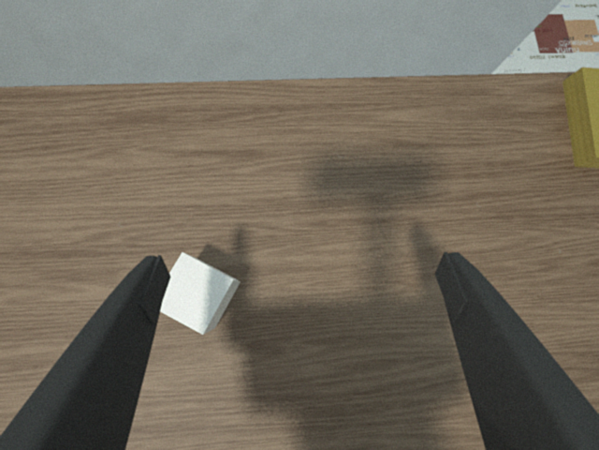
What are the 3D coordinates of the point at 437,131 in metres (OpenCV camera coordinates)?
(0.101, -0.068, 0.240)

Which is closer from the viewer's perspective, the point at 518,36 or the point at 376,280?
the point at 376,280

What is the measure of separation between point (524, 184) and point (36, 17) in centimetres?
80.0

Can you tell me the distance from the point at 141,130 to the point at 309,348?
18.5 centimetres

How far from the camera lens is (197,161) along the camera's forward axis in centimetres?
22.5

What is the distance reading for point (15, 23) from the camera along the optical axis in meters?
0.596

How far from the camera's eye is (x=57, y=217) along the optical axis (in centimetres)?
21.2

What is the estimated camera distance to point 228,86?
23.8cm

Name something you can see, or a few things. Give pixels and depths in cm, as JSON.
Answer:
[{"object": "cube", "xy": [197, 293], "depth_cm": 17.6}]

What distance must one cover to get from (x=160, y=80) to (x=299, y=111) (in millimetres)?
682

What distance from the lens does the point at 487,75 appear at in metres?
0.252

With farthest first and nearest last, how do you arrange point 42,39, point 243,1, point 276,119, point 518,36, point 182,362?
point 518,36 → point 42,39 → point 243,1 → point 276,119 → point 182,362

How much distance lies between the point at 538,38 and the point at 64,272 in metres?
1.544

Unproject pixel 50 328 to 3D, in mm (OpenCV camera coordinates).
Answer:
(-151, 63, 198)

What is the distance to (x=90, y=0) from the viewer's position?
22.09 inches

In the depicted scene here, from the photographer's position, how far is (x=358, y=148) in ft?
0.766

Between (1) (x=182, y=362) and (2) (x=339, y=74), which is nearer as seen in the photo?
(1) (x=182, y=362)

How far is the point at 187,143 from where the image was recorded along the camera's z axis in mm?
227
